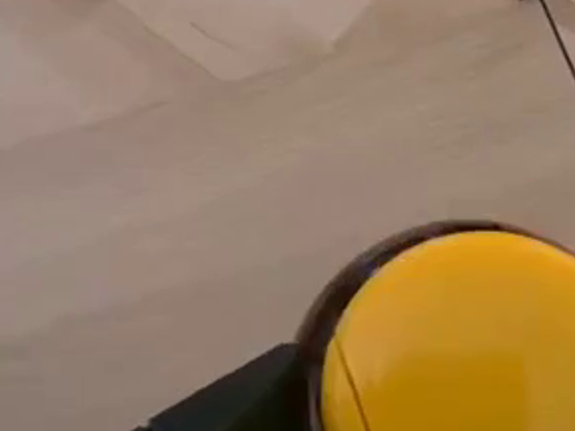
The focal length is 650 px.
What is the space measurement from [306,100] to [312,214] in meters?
0.047

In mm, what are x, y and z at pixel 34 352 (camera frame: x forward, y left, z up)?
(245, 86, -48)

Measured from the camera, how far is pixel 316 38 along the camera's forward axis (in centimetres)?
32.0

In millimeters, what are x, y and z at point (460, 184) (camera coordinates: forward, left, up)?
(235, -64, 12)

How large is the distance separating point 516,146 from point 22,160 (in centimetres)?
18.7

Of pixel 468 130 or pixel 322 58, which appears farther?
pixel 322 58

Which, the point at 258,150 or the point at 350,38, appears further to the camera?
the point at 350,38

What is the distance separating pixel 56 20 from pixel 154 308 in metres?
0.177

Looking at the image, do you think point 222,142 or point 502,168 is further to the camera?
point 222,142

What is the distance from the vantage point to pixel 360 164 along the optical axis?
0.804 ft

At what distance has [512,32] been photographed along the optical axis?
25.0 centimetres

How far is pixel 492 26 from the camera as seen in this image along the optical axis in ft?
0.830

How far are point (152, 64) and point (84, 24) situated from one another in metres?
0.042

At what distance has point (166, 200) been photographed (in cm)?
25.5

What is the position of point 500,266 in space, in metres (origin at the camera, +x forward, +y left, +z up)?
(0.090, -0.031, -0.007)

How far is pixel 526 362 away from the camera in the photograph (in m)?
0.085

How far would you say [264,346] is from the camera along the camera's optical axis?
230 mm

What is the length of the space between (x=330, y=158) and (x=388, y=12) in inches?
4.27

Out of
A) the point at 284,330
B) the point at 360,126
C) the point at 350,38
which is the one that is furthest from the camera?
the point at 350,38

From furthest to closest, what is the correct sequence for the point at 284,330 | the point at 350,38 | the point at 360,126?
the point at 350,38, the point at 360,126, the point at 284,330

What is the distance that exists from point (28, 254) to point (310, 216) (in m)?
0.103

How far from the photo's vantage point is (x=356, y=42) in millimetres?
315

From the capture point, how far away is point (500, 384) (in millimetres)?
85
